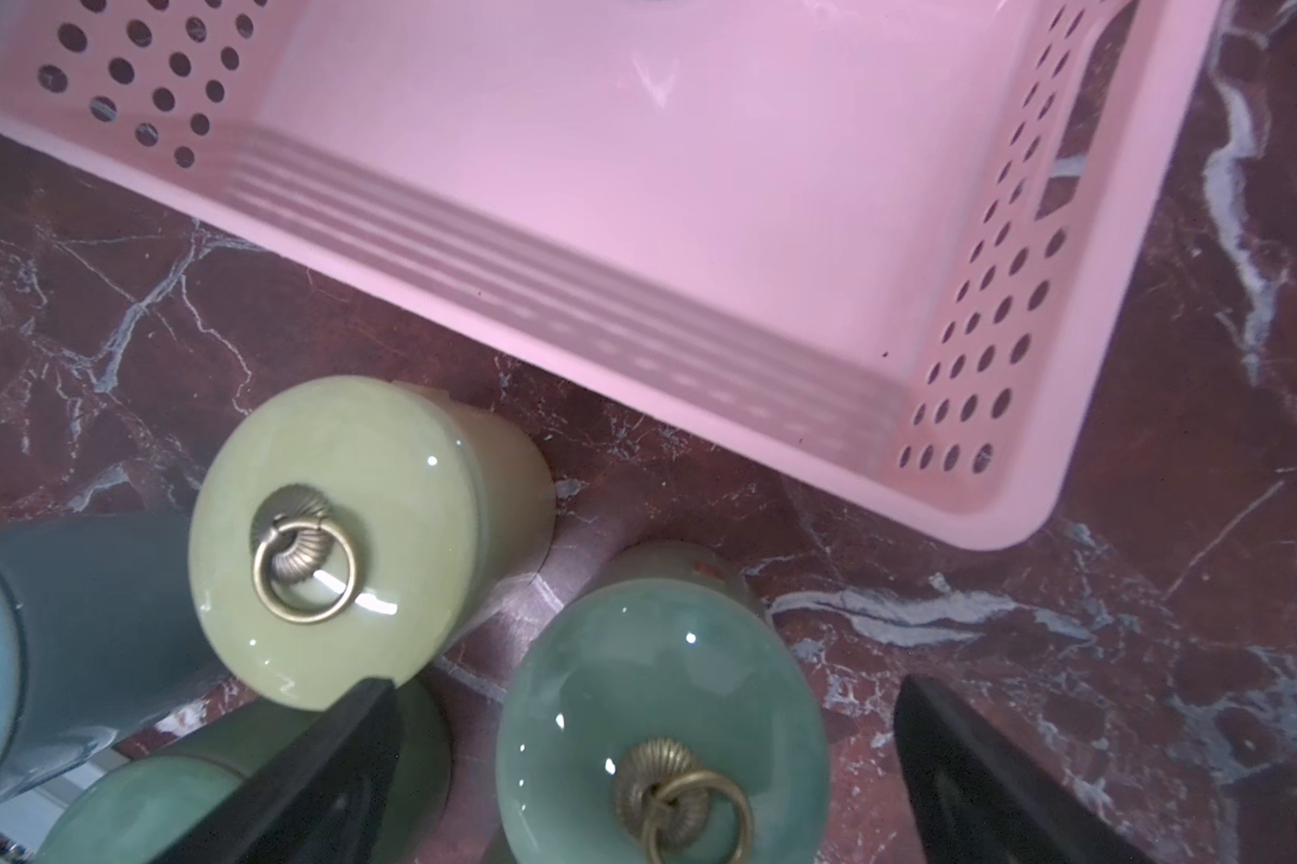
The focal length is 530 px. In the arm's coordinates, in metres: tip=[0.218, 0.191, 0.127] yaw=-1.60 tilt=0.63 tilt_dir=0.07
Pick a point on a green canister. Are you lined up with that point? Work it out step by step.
Green canister: at (663, 721)
Going straight down, the gripper lands at: (656, 656)
Error right in the image ≈ 0.001 m
Error up in the image ≈ -0.012 m
Image right, in the arm's axes = (cos(yaw), sin(yaw)) = (cos(-1.60), sin(-1.60)) = (-0.029, -1.000)
Image up, in the arm's axes = (-sin(yaw), cos(yaw)) = (1.000, -0.029)
Move = error right · image right + error up · image up = 0.001 · (-0.029, -1.000) + (-0.012) · (1.000, -0.029) = (-0.012, -0.001) m
Goal = tip + move = (0.218, 0.191) + (-0.012, -0.001) = (0.206, 0.190) m
Length of the move = √((-0.012)² + (-0.001)²) = 0.012 m
Lined up (within 0.02 m)? 0.012 < 0.02, so yes
